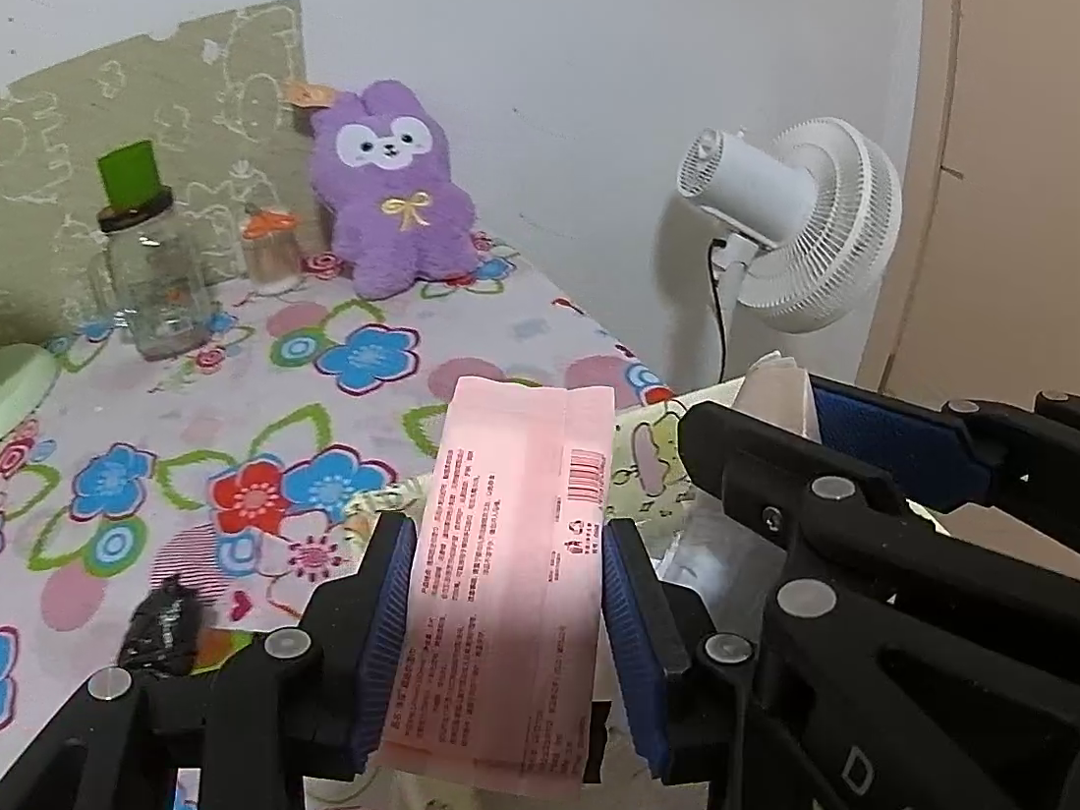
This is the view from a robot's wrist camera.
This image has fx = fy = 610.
<question>Compute the norm of the vector from the pink tissue pack @ 492,693 to the purple plush @ 383,160. (in cm)</question>
<answer>50.0 cm</answer>
<question>What's the purple plush @ 383,160's width in cm?</question>
<answer>11.7 cm</answer>
<question>please estimate depth for the pink tissue pack @ 492,693
(in cm)</question>
<answer>10.1 cm</answer>
